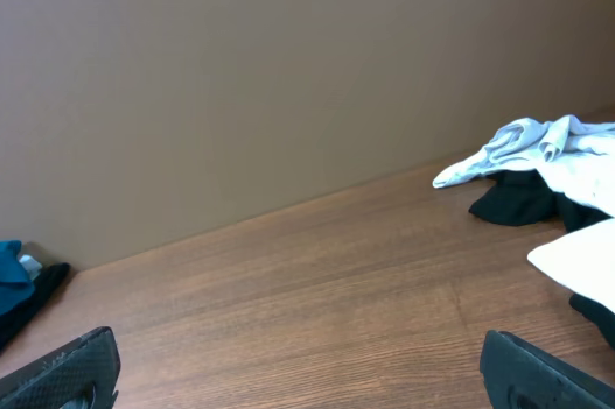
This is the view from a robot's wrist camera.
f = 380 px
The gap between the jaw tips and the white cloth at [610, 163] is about 41.9 centimeters.
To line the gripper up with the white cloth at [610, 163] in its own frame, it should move 30.0 centimeters right and 4.3 centimeters down.
